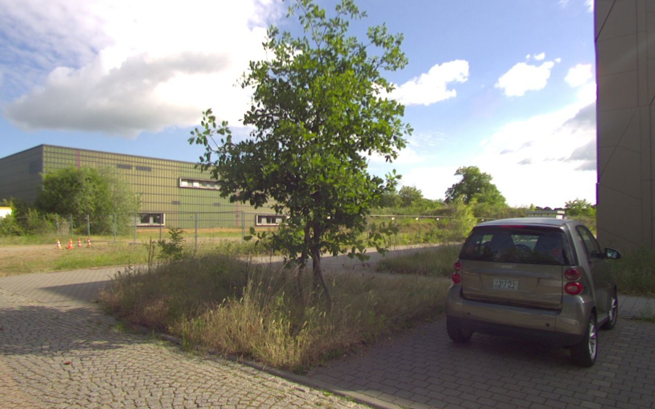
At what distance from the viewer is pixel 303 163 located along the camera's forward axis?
639 cm

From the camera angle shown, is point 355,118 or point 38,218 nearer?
point 355,118

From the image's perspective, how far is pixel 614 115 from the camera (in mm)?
15671

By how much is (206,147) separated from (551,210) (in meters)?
41.7

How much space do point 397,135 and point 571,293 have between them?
3.74m

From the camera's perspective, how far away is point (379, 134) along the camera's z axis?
297 inches

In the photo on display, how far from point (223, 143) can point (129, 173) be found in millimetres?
56502

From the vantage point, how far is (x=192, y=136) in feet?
20.2

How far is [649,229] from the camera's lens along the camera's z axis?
14986mm

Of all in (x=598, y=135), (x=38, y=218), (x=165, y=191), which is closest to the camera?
(x=598, y=135)

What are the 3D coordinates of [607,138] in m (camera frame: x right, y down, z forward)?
(9.59, -2.21, 15.79)

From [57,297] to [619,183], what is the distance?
672 inches

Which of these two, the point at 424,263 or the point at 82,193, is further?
the point at 82,193

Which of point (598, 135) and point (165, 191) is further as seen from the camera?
point (165, 191)

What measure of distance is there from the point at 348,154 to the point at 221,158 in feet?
8.39

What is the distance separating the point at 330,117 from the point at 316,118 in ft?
0.95

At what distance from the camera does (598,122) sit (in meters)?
16.0

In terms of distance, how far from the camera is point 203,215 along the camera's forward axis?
2612 inches

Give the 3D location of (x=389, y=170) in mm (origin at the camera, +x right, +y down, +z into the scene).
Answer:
(1033, -553, 7542)

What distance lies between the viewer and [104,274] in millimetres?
12558

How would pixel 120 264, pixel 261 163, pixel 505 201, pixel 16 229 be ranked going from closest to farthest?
pixel 261 163 < pixel 120 264 < pixel 16 229 < pixel 505 201

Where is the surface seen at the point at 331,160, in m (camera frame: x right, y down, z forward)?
(0.04, -0.62, 6.34)

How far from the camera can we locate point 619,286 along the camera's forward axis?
178 inches
